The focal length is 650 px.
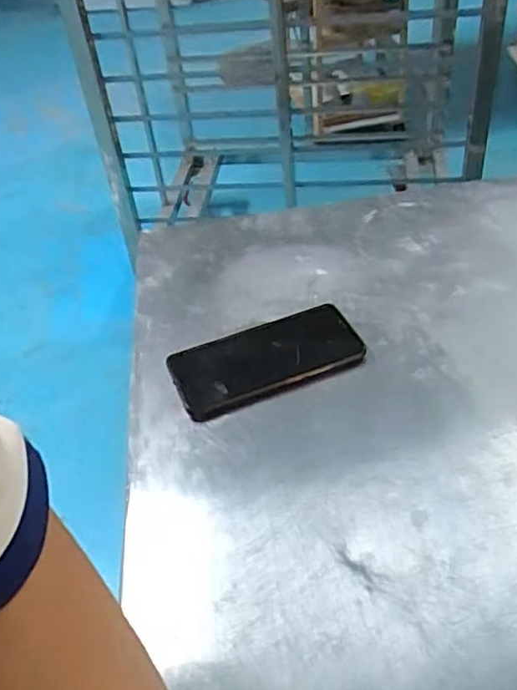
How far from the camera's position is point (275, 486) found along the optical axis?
0.469 metres

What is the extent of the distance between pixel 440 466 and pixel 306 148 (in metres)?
1.788

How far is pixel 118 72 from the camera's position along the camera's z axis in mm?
1440

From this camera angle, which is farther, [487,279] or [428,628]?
[487,279]

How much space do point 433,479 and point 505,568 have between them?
0.254 ft

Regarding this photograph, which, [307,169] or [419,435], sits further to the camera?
[307,169]

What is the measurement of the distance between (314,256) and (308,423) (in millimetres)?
222

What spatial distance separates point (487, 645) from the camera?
1.209ft

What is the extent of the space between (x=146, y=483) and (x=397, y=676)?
0.220 m

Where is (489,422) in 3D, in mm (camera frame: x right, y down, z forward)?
(174, 58, 490)

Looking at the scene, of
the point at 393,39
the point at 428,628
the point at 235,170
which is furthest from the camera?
the point at 235,170

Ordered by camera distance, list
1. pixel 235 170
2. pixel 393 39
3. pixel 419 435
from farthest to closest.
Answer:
pixel 235 170 > pixel 393 39 > pixel 419 435

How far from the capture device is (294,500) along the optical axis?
0.457 metres

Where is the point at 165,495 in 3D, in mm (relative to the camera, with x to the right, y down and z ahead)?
(-67, 109, 473)

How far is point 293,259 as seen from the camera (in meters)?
0.666

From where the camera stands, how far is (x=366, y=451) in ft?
1.585

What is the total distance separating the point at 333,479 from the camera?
0.468 m

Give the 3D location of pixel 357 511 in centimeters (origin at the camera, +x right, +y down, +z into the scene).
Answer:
(6.8, 11.4, 44.5)

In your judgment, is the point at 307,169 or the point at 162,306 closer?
the point at 162,306

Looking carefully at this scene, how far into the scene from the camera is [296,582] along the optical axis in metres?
0.408

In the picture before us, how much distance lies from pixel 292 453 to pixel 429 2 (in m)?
1.841

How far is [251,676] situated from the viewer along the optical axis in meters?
0.370

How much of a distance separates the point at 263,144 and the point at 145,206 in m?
0.592
